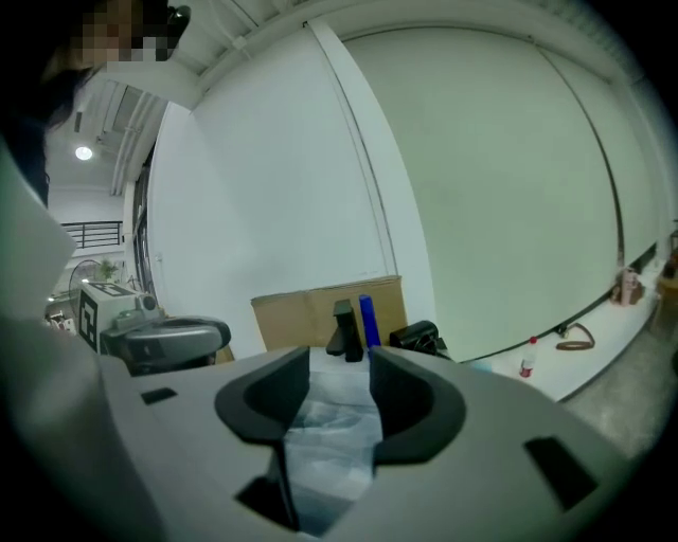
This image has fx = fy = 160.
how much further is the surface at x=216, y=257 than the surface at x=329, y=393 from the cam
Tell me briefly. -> Close to 30.0 cm.
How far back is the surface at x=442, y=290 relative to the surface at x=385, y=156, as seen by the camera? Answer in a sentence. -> My estimate is 18.9 cm.
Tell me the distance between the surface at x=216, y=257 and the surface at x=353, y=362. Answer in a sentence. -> The distance is about 78.9 cm.
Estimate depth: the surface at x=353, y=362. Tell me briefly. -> Roughly 39.8 cm from the viewpoint.
